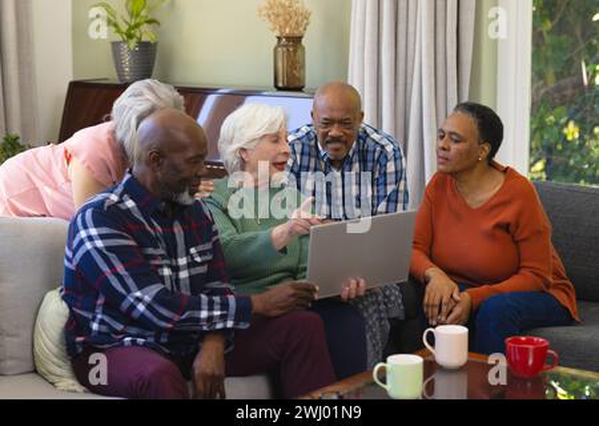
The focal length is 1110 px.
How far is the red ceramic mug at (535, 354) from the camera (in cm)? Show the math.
Opposite edges: (505, 356), (558, 356)
True span: about 12.2 cm
Apparent span = 558 - 505 = 53 px
Distance = focal length * true span / apparent span = 1110 * 12.2 / 53 = 255.5 cm
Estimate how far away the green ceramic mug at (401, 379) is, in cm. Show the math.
Opposite edges: (372, 376), (423, 376)
True span: about 11.1 cm
Apparent span = 423 - 372 = 51 px
Distance = focal length * true span / apparent span = 1110 * 11.1 / 51 = 241.6 cm
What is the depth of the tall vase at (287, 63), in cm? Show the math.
Opposite edges: (289, 35), (289, 91)
True span: about 22.5 cm
Apparent span = 91 - 35 = 56 px
Distance = focal length * true span / apparent span = 1110 * 22.5 / 56 = 446.0 cm
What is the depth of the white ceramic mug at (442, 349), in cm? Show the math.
Opposite edges: (422, 340), (468, 340)
True span: about 10.9 cm
Apparent span = 468 - 422 = 46 px
Distance = focal length * true span / apparent span = 1110 * 10.9 / 46 = 263.0 cm
